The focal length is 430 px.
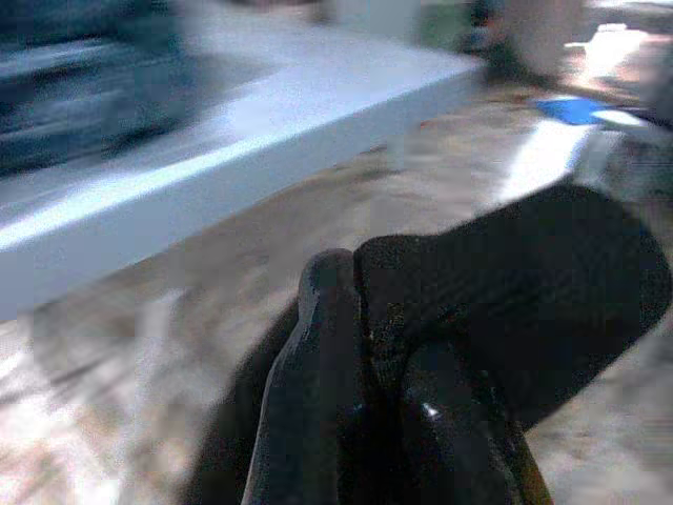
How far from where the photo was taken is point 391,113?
401 mm

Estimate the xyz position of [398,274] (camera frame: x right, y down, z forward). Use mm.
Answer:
(11, 4, 79)

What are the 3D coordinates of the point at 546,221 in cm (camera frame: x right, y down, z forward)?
(4.1, -0.6, 8.3)

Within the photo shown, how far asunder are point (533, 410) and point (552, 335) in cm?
2.0

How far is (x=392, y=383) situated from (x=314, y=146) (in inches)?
11.58

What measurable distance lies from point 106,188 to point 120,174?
0.047ft

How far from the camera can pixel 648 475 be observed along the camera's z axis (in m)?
0.86

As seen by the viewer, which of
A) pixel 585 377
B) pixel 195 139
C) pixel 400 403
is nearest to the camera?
pixel 400 403

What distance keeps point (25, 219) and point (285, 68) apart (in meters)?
0.28

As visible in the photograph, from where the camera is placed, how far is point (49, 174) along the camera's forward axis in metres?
0.24

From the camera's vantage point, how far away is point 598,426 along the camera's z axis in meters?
0.93

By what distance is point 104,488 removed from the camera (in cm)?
79.3

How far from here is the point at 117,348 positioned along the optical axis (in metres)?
1.00

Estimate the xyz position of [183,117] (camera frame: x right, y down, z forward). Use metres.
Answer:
(-0.108, -0.095, 0.295)

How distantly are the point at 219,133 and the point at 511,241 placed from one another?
265mm

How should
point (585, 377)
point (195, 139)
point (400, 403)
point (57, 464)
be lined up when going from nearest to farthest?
point (400, 403)
point (585, 377)
point (195, 139)
point (57, 464)

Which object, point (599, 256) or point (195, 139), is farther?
point (195, 139)

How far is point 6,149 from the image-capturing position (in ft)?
0.75

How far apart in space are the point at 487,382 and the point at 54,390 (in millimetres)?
1101

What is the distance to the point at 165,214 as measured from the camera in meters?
0.26

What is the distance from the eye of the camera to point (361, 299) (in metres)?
0.08

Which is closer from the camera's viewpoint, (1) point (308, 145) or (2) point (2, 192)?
(2) point (2, 192)

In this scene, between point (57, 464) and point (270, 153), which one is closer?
point (270, 153)
